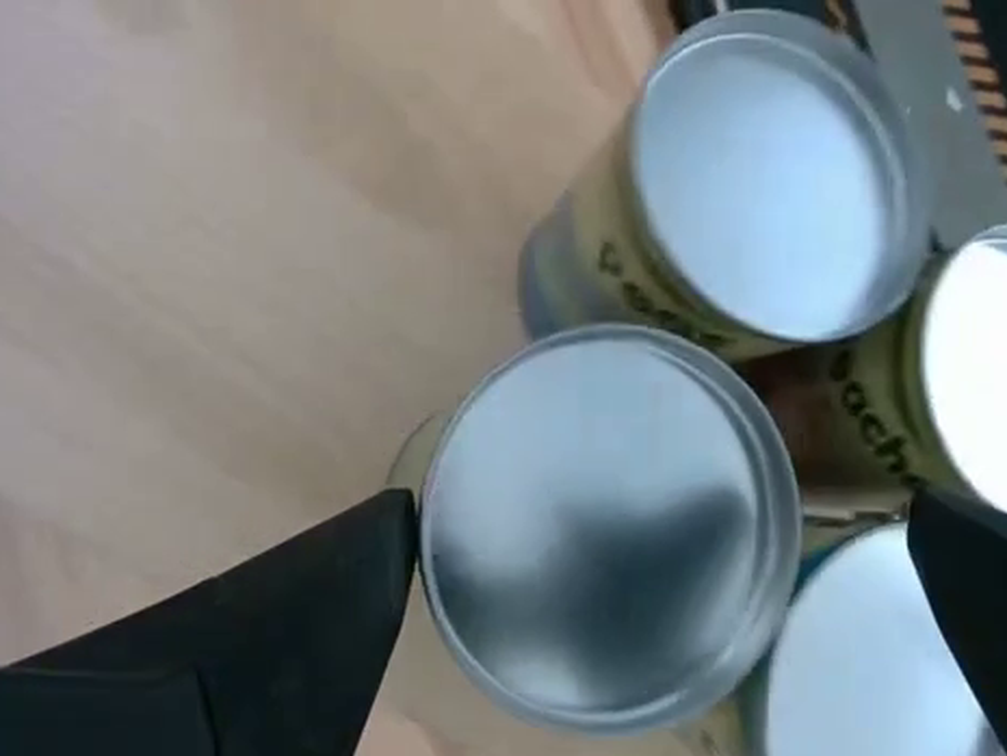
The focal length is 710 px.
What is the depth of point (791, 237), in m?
0.139
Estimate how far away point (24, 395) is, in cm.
17.3
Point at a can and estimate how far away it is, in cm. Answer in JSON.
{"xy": [730, 235], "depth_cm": 13.3}
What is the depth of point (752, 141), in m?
0.139
